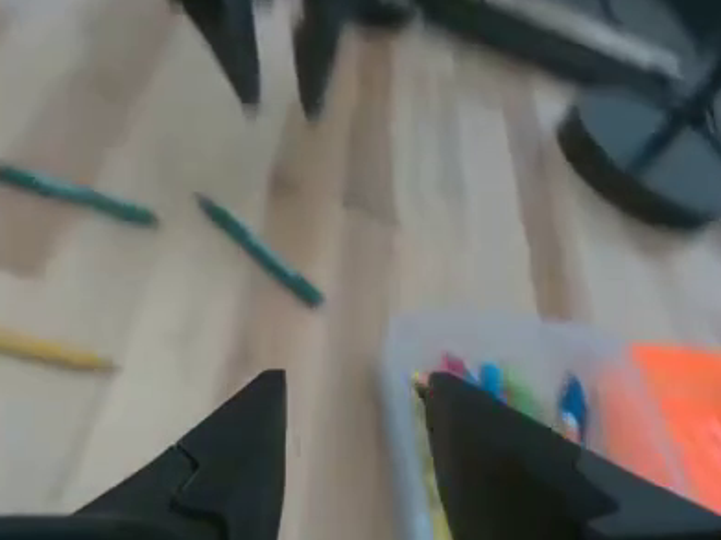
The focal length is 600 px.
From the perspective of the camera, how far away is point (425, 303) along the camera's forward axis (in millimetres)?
339

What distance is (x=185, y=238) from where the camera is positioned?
0.989 ft

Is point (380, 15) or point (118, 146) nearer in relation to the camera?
point (118, 146)

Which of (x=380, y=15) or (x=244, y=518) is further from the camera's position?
(x=380, y=15)

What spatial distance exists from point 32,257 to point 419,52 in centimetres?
38.4

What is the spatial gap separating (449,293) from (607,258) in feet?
0.496

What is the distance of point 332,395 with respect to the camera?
10.88 inches

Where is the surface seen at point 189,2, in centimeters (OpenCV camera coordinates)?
(-8.6, -13.4, 29.8)

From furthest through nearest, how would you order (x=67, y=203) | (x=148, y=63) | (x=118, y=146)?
1. (x=148, y=63)
2. (x=118, y=146)
3. (x=67, y=203)

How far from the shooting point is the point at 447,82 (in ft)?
1.692

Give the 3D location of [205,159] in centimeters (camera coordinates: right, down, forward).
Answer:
(-9.0, -6.4, 34.5)

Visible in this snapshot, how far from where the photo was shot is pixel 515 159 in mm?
477

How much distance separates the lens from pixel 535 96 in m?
0.562

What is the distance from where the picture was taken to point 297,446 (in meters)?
0.253

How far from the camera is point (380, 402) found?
11.16 inches

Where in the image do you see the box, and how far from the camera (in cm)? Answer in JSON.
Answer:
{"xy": [607, 373], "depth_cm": 31.4}

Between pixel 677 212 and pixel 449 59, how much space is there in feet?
0.737

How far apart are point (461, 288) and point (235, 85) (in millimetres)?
170
